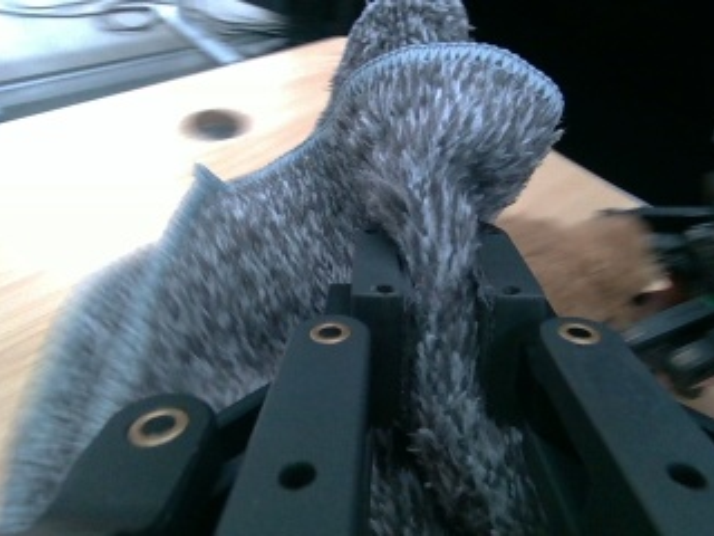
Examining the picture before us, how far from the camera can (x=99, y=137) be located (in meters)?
0.41

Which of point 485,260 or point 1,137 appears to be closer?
point 485,260

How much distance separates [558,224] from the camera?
1.303ft

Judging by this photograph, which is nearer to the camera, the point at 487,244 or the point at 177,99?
the point at 487,244

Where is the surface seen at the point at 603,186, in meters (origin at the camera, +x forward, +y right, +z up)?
(0.445, 0.237, 0.078)

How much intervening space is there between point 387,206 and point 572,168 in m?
0.42

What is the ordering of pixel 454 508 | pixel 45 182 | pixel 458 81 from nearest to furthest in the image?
pixel 454 508
pixel 458 81
pixel 45 182

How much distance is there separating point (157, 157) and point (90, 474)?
0.39 m

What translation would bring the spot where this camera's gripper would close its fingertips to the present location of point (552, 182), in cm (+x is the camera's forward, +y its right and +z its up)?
(33.1, 16.9, 7.6)

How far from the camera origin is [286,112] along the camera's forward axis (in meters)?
0.47

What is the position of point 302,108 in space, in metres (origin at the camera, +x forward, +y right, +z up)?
(0.477, -0.052, 0.155)

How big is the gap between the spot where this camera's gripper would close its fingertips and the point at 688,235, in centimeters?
18.9

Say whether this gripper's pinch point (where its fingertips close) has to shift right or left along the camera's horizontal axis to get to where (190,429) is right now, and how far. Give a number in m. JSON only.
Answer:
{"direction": "left", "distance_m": 0.034}

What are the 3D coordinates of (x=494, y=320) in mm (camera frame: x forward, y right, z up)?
(80, 23, -9)

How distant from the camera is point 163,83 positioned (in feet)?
1.56

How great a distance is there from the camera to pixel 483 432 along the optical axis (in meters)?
0.08

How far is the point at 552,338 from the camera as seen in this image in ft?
0.23

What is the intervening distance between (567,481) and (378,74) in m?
0.09

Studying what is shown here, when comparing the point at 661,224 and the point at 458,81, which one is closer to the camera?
the point at 458,81

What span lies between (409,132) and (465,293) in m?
0.04

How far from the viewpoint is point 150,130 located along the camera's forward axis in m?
0.42

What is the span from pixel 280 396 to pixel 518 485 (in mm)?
42

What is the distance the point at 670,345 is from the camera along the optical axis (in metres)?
0.20

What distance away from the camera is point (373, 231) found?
105 mm

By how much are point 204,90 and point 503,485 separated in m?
0.48

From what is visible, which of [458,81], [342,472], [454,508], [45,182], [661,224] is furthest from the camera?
[45,182]

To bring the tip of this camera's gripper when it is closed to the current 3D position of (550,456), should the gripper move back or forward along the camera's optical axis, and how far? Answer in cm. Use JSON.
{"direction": "back", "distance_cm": 3.9}
